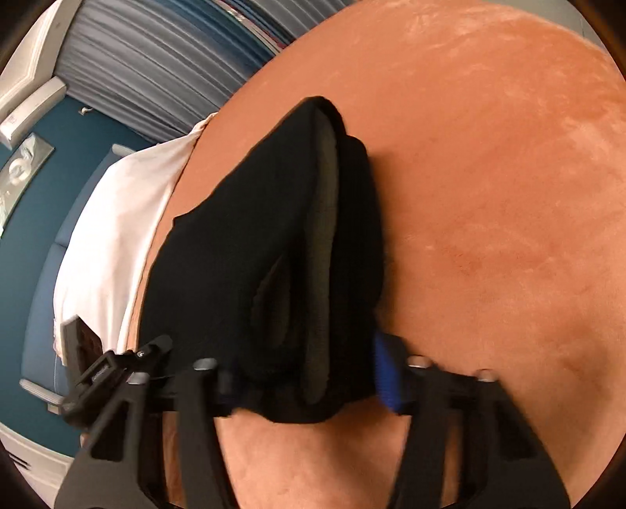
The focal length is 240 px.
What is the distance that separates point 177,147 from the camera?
3.509ft

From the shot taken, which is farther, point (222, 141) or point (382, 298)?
point (222, 141)

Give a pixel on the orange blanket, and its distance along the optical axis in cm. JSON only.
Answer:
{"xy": [489, 196], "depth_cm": 9.9}

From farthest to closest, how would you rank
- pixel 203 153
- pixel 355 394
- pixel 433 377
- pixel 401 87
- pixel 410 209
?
pixel 203 153, pixel 401 87, pixel 410 209, pixel 355 394, pixel 433 377

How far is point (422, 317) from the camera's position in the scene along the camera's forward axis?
0.339 ft

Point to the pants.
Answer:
(243,255)

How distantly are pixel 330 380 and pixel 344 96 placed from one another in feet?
0.950

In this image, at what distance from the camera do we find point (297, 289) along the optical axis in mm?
116

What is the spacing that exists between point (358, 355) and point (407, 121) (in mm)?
171

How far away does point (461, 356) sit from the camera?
8.3cm

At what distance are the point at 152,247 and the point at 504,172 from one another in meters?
0.933

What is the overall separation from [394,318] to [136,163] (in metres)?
1.286

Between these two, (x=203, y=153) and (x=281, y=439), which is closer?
(x=281, y=439)

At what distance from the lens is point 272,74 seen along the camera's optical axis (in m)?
0.647

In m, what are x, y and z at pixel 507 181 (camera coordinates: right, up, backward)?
(0.106, 0.040, -0.093)

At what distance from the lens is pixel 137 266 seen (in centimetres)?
72.4

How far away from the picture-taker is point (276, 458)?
0.110 metres

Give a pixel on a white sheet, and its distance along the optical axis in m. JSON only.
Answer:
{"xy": [117, 235], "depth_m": 0.715}

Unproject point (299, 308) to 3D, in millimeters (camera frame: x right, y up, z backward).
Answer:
(-5, -25, -113)

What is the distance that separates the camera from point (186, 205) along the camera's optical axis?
1.774 ft
